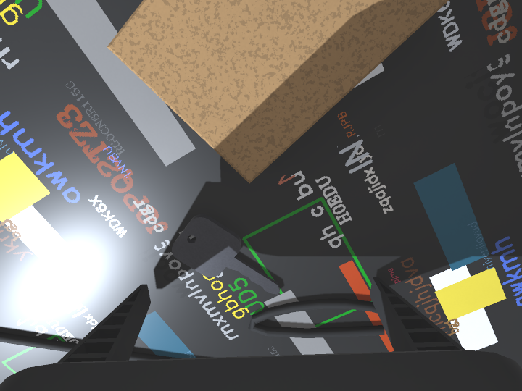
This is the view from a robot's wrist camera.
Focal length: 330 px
<question>How far ahead along the tool axis is point (151, 251) from the TCP?</question>
<answer>0.006 meters</answer>
<question>Please report the left/right offset of the key from the gripper.</question>
<answer>0.019 meters left</answer>
<question>Do I correct left or right to get aligned with point (467, 17)?</question>
<answer>Right</answer>
